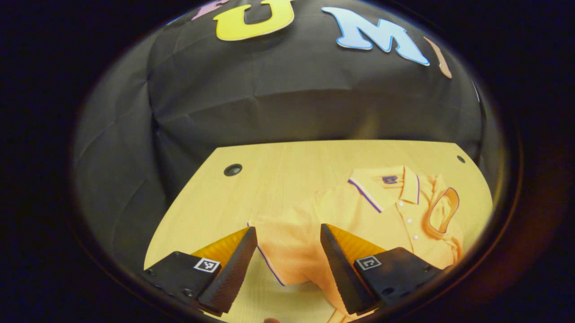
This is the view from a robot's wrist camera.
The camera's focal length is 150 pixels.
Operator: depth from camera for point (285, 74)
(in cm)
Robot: 36.8
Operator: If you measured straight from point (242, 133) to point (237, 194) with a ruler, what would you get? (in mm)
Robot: 287
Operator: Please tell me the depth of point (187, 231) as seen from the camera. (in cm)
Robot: 22.0
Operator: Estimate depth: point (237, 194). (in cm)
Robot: 31.5
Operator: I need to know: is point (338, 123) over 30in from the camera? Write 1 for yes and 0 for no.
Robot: 0
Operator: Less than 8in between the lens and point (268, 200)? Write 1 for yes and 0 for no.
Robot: 0
